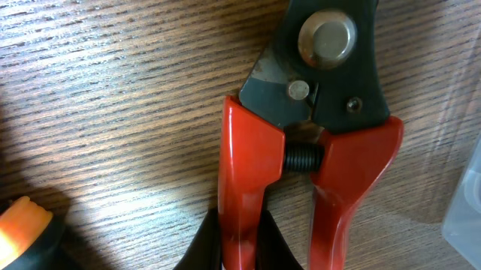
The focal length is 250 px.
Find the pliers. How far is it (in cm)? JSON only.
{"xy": [311, 83], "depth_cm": 6.4}
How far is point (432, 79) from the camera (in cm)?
8.7
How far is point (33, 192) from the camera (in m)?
0.082
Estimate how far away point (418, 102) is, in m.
0.090
